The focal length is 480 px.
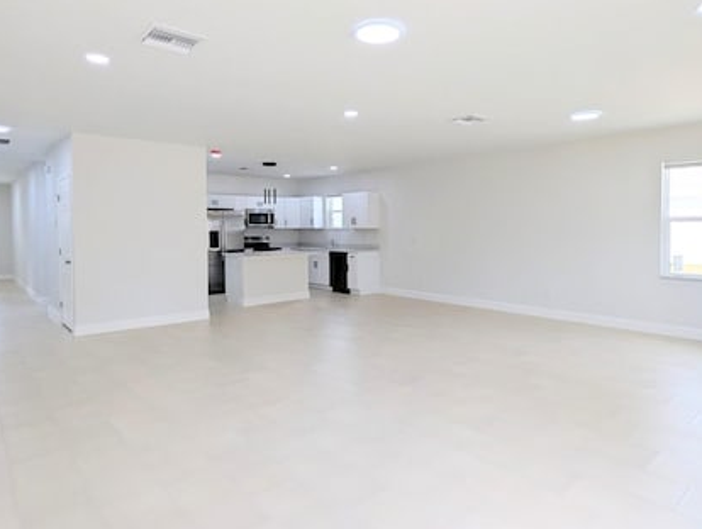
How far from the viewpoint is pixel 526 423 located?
3.43 metres

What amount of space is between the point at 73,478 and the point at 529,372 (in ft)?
12.2

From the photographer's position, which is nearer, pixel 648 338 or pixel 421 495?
pixel 421 495

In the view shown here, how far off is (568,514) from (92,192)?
600cm

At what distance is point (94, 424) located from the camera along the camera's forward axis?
11.1ft

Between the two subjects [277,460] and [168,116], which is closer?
[277,460]

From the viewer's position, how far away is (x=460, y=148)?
287 inches

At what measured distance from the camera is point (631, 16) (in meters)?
2.61

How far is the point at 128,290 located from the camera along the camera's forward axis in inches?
253

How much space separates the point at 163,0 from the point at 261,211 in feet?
27.9

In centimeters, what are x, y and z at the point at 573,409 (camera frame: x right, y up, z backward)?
(165, -106, -368)

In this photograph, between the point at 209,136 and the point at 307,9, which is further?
the point at 209,136

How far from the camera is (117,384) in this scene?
424cm

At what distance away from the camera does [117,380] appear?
433 cm

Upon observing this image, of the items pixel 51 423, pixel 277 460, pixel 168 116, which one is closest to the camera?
pixel 277 460

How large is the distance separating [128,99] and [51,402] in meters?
2.64

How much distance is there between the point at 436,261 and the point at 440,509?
6.71 m

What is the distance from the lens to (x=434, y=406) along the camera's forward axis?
3.75 m

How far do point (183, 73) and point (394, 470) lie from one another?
10.2ft

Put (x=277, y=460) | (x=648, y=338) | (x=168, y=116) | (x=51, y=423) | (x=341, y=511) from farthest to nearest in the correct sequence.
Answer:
1. (x=648, y=338)
2. (x=168, y=116)
3. (x=51, y=423)
4. (x=277, y=460)
5. (x=341, y=511)

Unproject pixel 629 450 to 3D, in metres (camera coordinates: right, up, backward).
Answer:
(1.68, -1.11, -3.03)

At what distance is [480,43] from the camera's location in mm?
2989

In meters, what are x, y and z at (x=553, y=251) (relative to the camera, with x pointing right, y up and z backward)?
(2.96, 0.20, -7.14)
